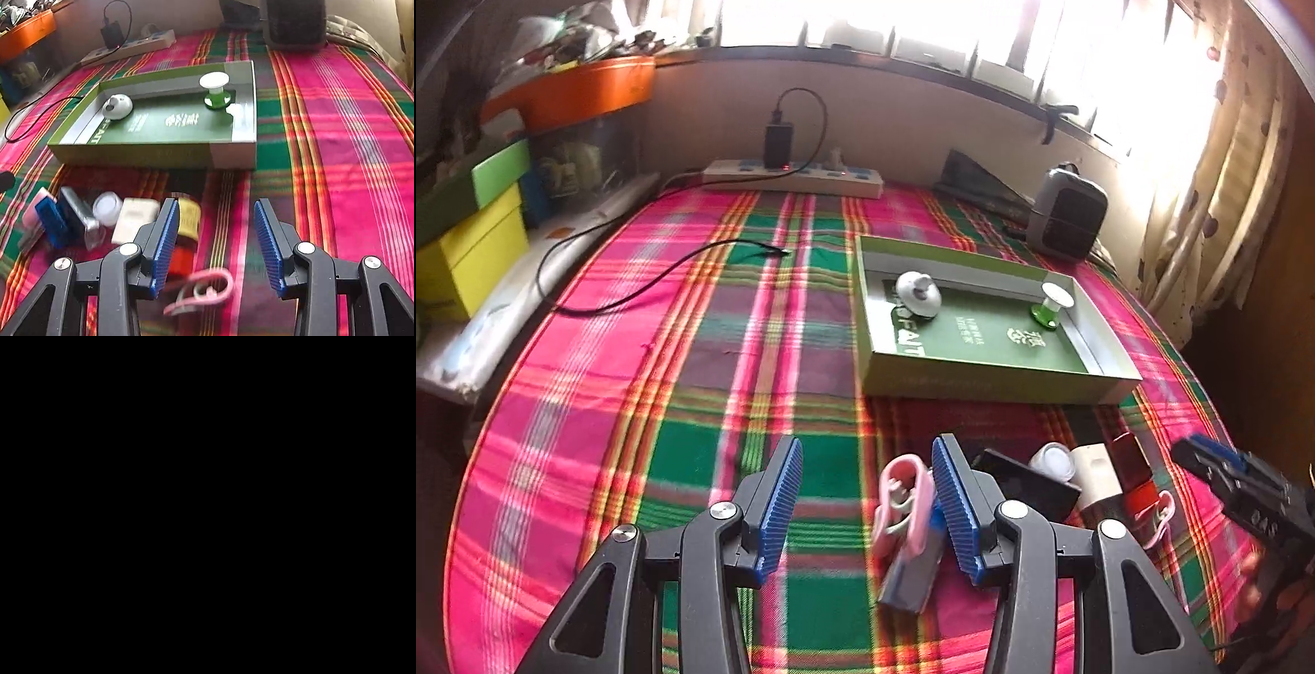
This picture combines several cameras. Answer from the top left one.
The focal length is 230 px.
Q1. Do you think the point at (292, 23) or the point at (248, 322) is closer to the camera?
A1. point at (248, 322)

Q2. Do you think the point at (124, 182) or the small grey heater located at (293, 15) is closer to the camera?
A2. point at (124, 182)

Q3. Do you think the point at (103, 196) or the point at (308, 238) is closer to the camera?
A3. point at (308, 238)

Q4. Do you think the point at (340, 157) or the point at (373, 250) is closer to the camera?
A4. point at (373, 250)

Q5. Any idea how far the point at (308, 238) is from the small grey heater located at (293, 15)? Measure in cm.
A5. 34.4

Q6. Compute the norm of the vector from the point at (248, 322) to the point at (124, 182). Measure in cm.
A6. 17.0

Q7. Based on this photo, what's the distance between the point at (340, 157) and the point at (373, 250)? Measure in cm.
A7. 9.4

